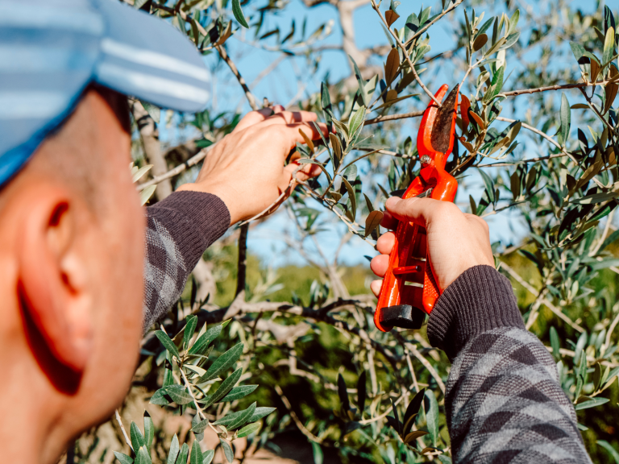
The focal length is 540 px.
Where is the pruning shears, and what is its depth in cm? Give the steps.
Position in the image: (412, 238)
Opposite edges: (389, 329), (456, 87)
Apparent size = √((456 − 389)² + (329 − 87)²) = 251 px
Physical size ≈ 20.0 cm
Depth = focal length × physical size ÷ apparent size = 540 × 20.0 ÷ 251 = 43.0 cm
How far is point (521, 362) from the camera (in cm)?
33.6
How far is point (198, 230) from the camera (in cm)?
44.2
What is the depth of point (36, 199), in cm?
19.7
